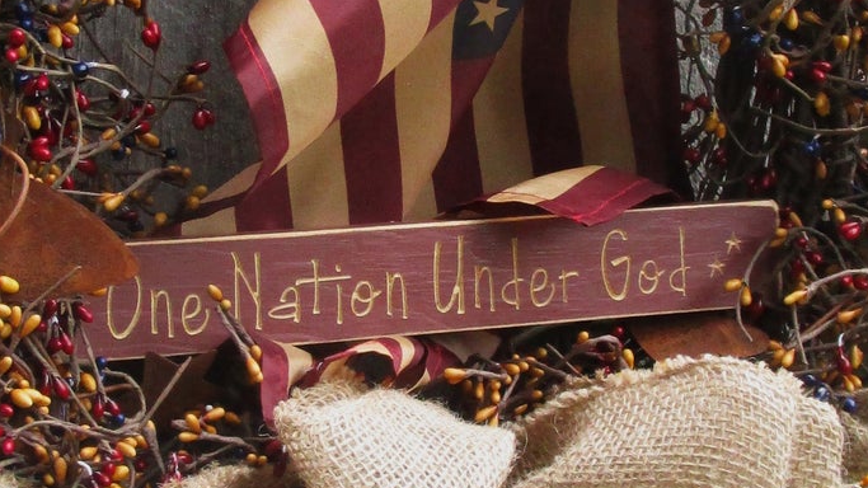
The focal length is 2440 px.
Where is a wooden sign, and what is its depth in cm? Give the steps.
Position in the image: (434, 276)
Opposite edges: (89, 304), (760, 247)
Span in the image = sqrt((760 - 89)^2 + (304 - 247)^2) = 673 px
Physical span: about 23.3 cm
Distance from the camera = focal length * physical span / span in the image = 2440 * 23.3 / 673 = 84.5 cm
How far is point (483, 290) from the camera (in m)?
0.853
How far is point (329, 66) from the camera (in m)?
0.829
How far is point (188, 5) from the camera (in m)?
0.929
